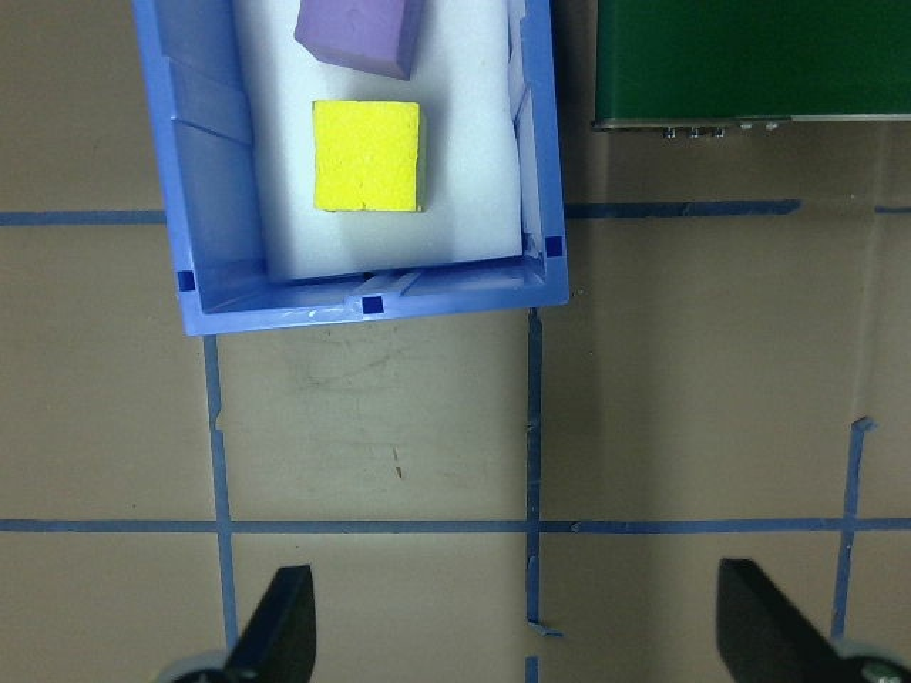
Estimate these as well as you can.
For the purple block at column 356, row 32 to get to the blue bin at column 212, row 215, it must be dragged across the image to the left.
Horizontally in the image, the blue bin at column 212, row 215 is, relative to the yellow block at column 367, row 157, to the left.
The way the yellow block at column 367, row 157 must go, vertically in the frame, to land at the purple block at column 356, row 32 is up.
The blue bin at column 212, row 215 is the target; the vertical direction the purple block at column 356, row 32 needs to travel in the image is down.
